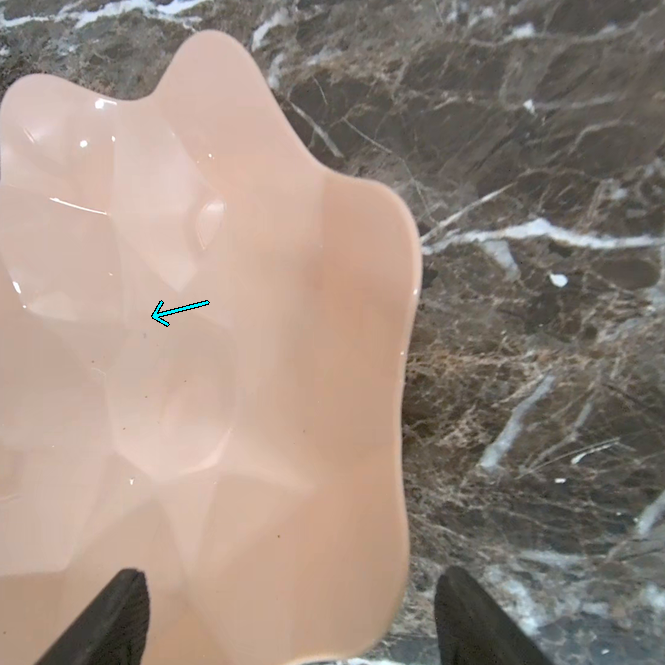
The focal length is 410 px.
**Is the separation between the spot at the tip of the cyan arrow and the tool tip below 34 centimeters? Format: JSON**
{"result": true}

